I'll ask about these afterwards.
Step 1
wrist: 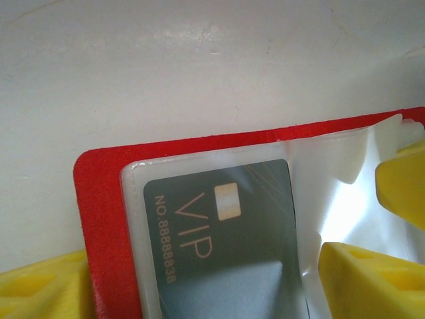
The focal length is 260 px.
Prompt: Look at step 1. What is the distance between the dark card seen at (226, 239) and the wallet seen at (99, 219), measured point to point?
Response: From the dark card seen at (226, 239) to the wallet seen at (99, 219) it is 3.8cm.

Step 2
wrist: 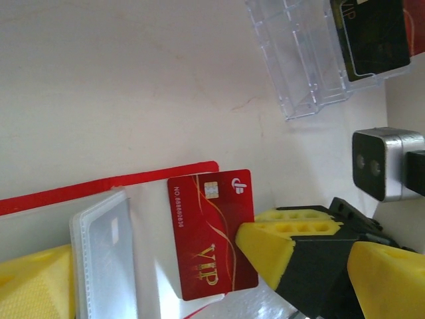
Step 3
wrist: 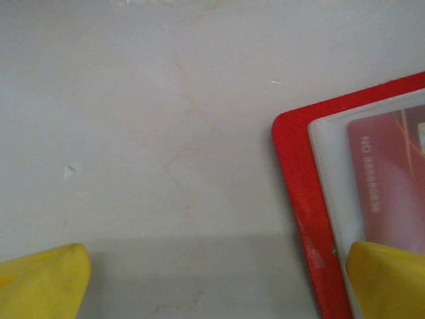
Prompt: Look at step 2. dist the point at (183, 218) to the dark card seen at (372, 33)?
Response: From the point at (183, 218) to the dark card seen at (372, 33) it is 24.5cm.

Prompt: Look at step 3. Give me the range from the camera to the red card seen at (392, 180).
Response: From the lens, the red card seen at (392, 180) is about 9.5cm away.

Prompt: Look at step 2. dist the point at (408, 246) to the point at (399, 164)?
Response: The direct distance between the point at (408, 246) and the point at (399, 164) works out to 5.1cm.

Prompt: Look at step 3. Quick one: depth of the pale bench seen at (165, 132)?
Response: The depth of the pale bench seen at (165, 132) is 10.2cm.

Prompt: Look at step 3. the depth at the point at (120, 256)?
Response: The point at (120, 256) lies at roughly 10.6cm from the camera.

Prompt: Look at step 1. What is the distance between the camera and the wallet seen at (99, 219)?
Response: The z-distance from the camera to the wallet seen at (99, 219) is 7.0cm.

